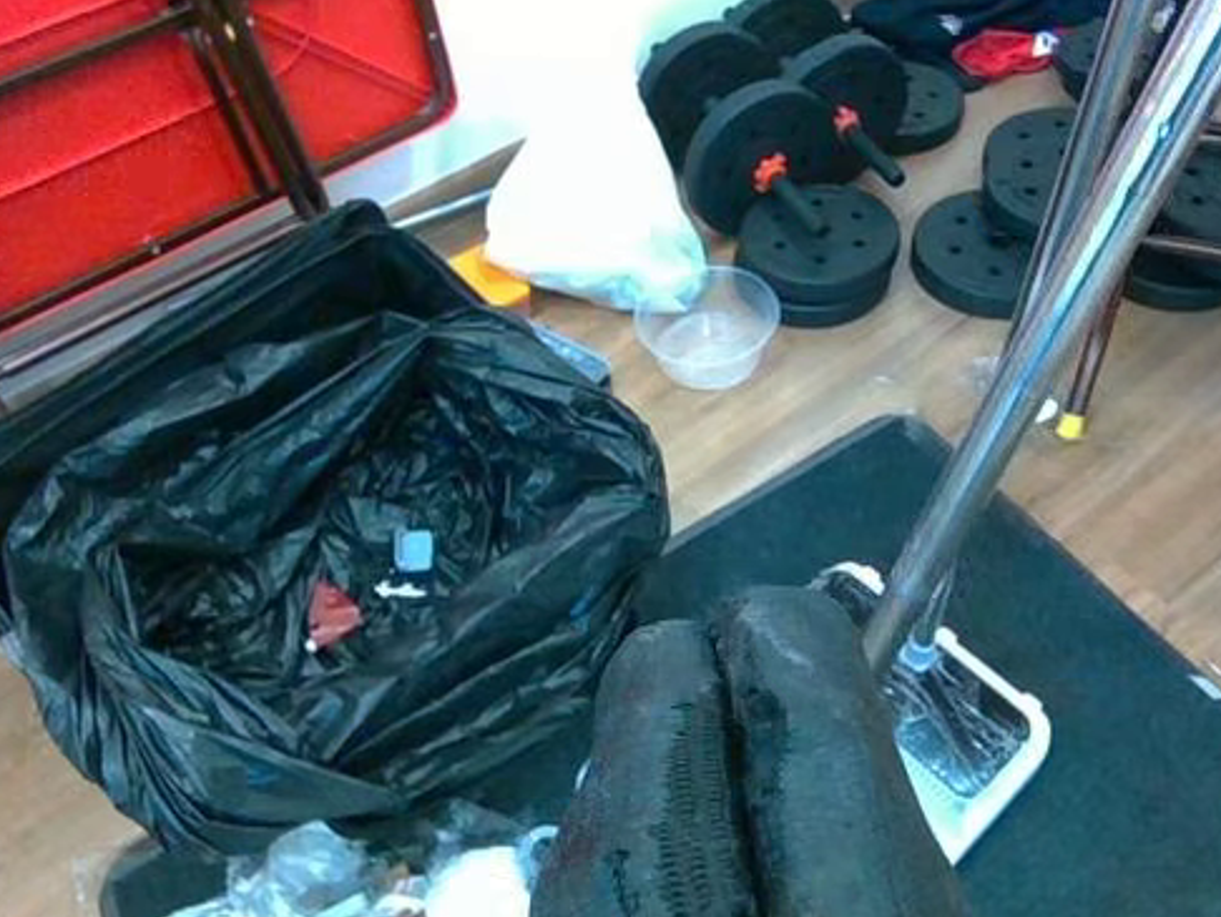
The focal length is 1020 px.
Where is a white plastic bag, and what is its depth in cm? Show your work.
Position in the image: (586, 214)
Edges: (538, 105), (618, 308)
Span in pixels = √((618 − 538)² + (308 − 105)²) = 218 px
Physical span ≈ 24.1 cm
Distance = focal length × physical span / span in pixels = 1020 × 24.1 / 218 = 112.8 cm
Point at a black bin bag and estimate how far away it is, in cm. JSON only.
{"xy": [257, 471], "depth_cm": 84.1}
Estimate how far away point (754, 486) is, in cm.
103.3
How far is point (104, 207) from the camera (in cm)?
96.9
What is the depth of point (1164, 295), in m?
1.14
